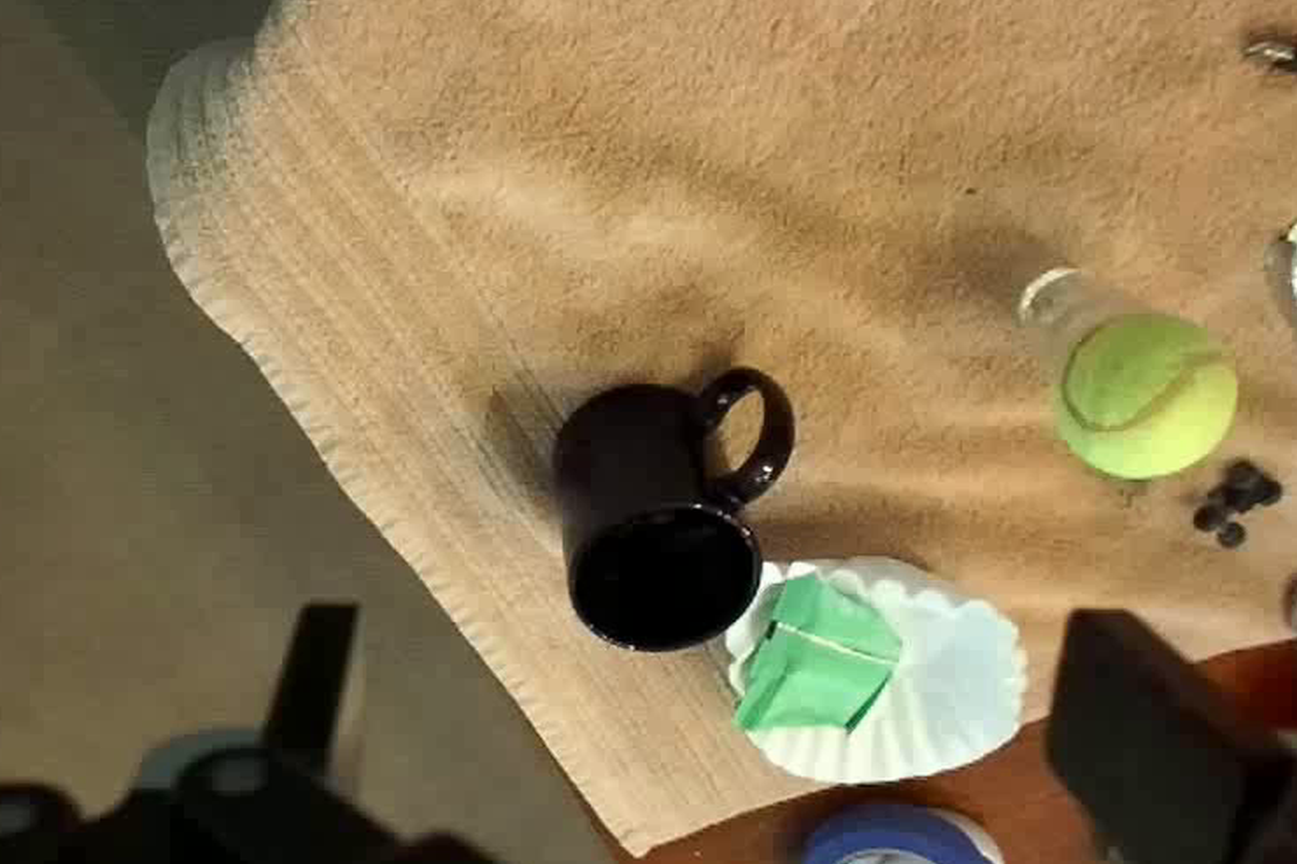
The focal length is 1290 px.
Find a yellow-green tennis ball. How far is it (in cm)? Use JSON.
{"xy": [1147, 384], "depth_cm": 48.1}
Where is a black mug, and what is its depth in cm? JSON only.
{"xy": [665, 556], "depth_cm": 58.0}
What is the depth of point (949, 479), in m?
0.624
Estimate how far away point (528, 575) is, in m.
0.660
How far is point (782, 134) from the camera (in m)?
0.523
